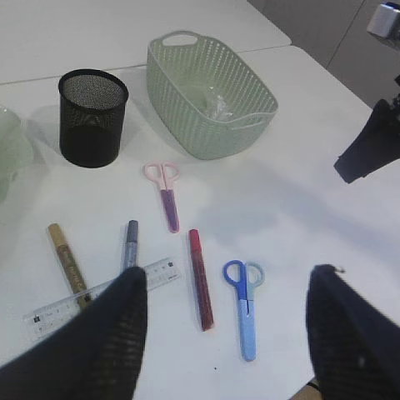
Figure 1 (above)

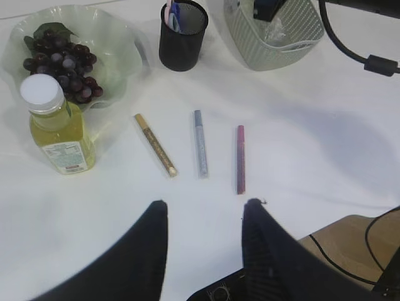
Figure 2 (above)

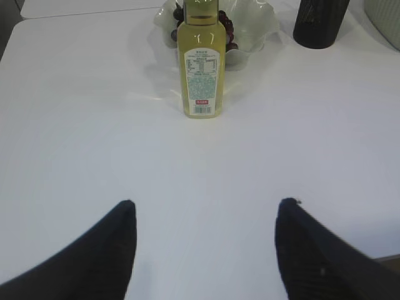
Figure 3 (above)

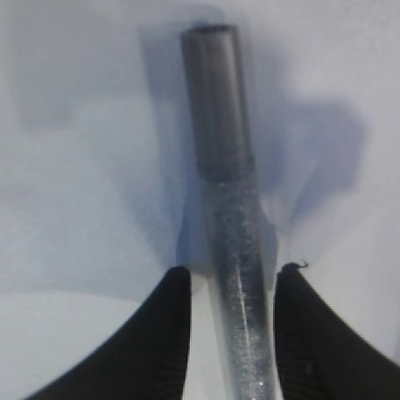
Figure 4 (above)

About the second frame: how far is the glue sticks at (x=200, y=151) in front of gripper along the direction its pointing 16 in
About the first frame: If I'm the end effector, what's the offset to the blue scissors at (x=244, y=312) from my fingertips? 1 in right, 9 in down and 11 in forward
